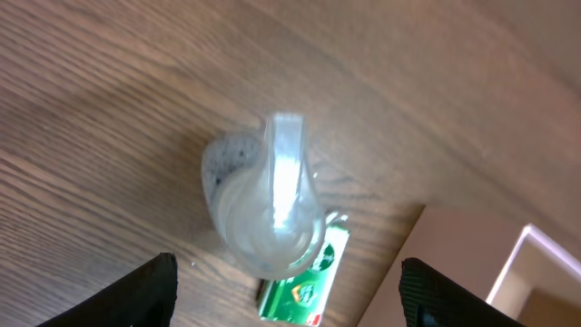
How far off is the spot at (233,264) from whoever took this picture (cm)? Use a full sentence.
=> The range from the camera to the spot at (233,264) is 25.9 cm.
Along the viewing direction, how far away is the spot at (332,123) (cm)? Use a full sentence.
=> The z-distance from the camera to the spot at (332,123) is 28.2 cm.
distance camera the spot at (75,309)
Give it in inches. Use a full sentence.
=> The spot at (75,309) lies at roughly 2.3 in from the camera.
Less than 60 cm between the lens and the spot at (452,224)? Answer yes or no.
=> yes
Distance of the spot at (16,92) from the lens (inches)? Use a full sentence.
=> Looking through the camera, the spot at (16,92) is about 8.5 in away.
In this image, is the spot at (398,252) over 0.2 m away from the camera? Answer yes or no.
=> yes
